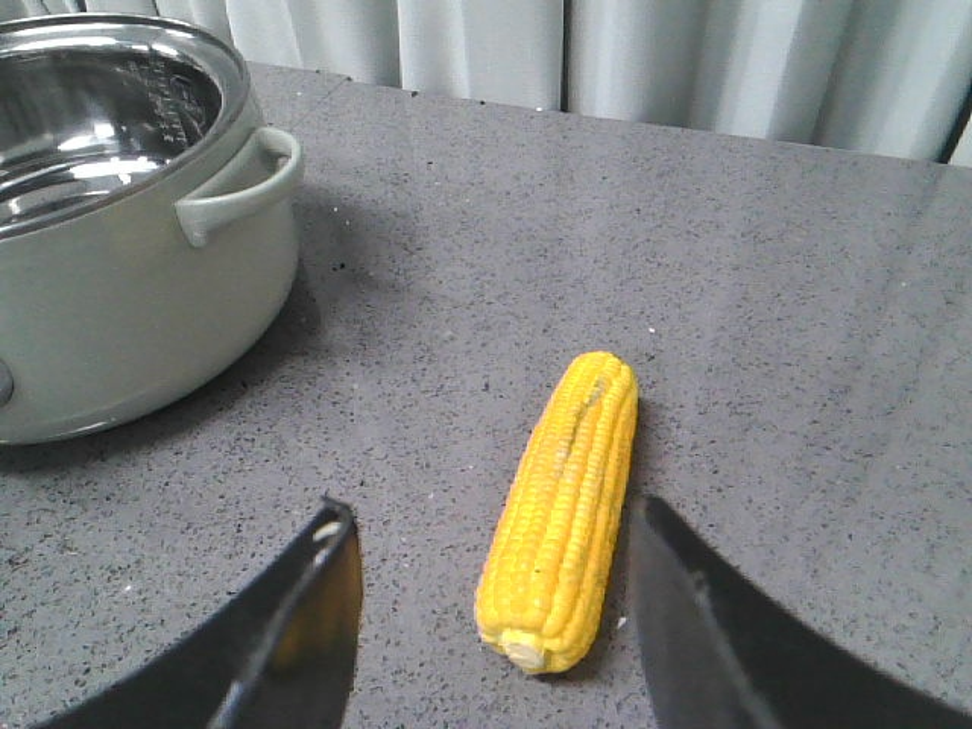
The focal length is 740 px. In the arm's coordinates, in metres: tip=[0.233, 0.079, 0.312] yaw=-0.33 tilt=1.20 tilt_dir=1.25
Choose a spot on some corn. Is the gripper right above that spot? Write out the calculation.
Corn: at (564, 500)
Where the gripper would land: below the image
Error right in the image ≈ 0.025 m
Error up in the image ≈ 0.115 m
Image right, in the arm's axes = (cos(yaw), sin(yaw)) = (cos(-0.33), sin(-0.33)) = (0.946, -0.324)
Image up, in the arm's axes = (-sin(yaw), cos(yaw)) = (0.324, 0.946)
Move = error right · image right + error up · image up = 0.025 · (0.946, -0.324) + 0.115 · (0.324, 0.946) = (0.061, 0.101) m
New position = tip + move = (0.233, 0.079) + (0.061, 0.101) = (0.294, 0.180) m
Length of the move = √(0.061² + 0.101²) = 0.118 m
Lined up (within 0.02 m)? 0.118 ≥ 0.02, so no
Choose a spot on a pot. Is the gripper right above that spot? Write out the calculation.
Pot: at (135, 289)
Where the gripper would land: below the image
Error right in the image ≈ -0.159 m
Error up in the image ≈ 0.204 m
Image right, in the arm's axes = (cos(yaw), sin(yaw)) = (cos(-0.33), sin(-0.33)) = (0.946, -0.324)
Image up, in the arm's axes = (-sin(yaw), cos(yaw)) = (0.324, 0.946)
Move = error right · image right + error up · image up = -0.159 · (0.946, -0.324) + 0.204 · (0.324, 0.946) = (-0.084, 0.244) m
New position = tip + move = (0.233, 0.079) + (-0.084, 0.244) = (0.149, 0.323) m
Length of the move = √((-0.084)² + 0.244²) = 0.258 m
Lined up (within 0.02 m)? 0.258 ≥ 0.02, so no
